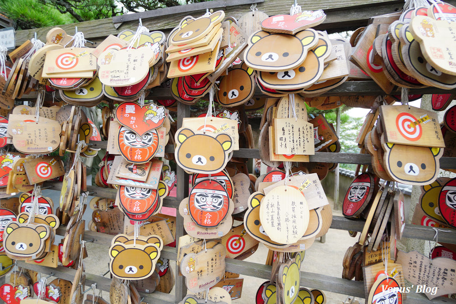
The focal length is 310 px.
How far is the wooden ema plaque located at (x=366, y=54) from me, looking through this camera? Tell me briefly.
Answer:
Looks like 484 mm.
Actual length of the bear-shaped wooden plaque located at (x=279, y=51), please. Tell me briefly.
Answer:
About 114 mm.
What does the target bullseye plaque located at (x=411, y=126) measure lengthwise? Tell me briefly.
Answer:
That's around 96 mm.
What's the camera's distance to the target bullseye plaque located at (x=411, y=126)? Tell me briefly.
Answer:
Approximately 466 mm.
